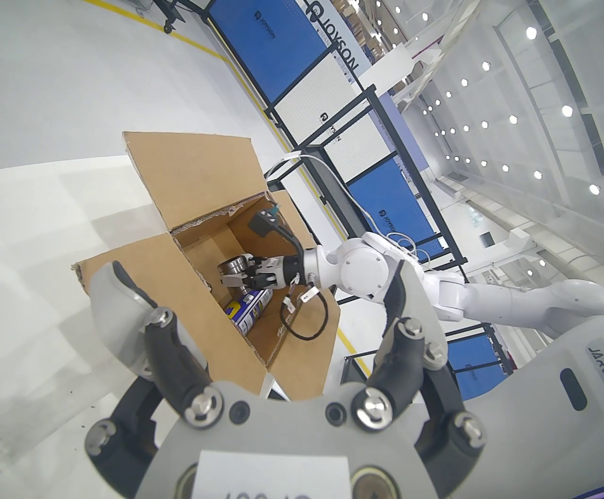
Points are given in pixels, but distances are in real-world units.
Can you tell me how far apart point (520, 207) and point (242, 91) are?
19.112 feet

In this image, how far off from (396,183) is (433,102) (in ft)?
12.450

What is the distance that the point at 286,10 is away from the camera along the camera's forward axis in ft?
8.020

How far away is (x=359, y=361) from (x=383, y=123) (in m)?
1.983

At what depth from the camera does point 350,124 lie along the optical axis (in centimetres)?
117.9

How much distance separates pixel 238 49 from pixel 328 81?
4.259ft

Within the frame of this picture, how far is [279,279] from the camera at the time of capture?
38.5 centimetres

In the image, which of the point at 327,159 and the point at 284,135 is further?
the point at 284,135

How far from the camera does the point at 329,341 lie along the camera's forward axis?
1.530ft

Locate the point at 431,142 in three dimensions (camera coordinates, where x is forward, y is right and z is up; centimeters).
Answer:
(525.5, 342.1, 266.0)

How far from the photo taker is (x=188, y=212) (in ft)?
1.018

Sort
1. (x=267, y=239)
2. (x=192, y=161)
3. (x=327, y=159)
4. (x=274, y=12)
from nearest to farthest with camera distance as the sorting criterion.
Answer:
(x=192, y=161)
(x=267, y=239)
(x=327, y=159)
(x=274, y=12)

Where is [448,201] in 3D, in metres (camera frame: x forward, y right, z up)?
(5.222, 3.783, 1.232)

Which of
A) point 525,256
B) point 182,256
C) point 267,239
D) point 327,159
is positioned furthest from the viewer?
point 525,256

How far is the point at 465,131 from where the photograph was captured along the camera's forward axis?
15.902ft

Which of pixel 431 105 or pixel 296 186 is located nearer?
pixel 296 186

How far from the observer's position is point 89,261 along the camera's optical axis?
0.575 ft

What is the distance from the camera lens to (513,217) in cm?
448.6

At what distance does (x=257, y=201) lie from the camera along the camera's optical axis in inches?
21.22

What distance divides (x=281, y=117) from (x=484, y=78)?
159.59 inches

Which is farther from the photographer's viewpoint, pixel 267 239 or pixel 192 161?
pixel 267 239

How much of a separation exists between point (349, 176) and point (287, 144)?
0.965 metres

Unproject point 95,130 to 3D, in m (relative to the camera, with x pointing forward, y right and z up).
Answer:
(1.086, -0.990, 0.627)
